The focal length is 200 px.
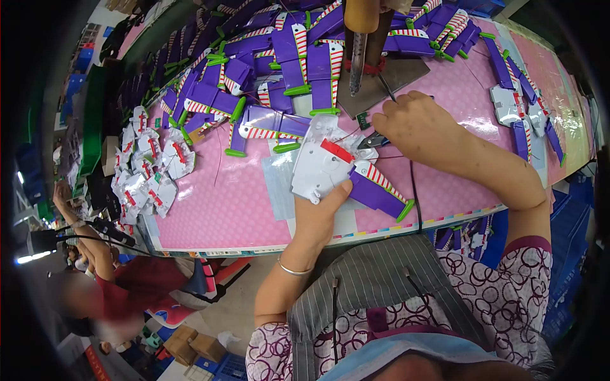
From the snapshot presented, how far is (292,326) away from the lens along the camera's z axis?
213mm

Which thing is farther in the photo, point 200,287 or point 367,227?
point 200,287

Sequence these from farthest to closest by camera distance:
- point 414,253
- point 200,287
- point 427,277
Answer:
point 200,287
point 414,253
point 427,277

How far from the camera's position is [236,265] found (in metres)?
0.994

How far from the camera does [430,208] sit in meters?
0.277

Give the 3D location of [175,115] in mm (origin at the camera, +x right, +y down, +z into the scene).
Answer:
(-275, -161, 302)

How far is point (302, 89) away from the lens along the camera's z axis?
10.26 inches

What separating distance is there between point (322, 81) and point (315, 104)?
0.038 metres

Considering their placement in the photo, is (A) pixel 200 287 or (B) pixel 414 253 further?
(A) pixel 200 287

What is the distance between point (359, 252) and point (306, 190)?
130 mm

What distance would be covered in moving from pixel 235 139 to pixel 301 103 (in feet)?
0.429

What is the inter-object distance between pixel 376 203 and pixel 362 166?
0.201 feet

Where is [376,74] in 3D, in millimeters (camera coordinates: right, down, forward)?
(91, -169, 225)

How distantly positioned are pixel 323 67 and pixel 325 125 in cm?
10.1

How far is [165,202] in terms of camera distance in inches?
15.00

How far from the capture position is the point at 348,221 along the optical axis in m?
0.314

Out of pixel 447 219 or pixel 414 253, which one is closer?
pixel 414 253

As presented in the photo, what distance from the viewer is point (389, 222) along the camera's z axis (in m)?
0.299

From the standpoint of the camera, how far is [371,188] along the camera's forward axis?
26.1cm

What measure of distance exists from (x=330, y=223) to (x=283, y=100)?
0.650ft

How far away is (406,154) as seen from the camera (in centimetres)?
20.1

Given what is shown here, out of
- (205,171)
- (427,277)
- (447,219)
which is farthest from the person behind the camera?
(205,171)

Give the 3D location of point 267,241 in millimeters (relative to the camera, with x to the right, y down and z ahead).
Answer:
(-82, 88, 354)
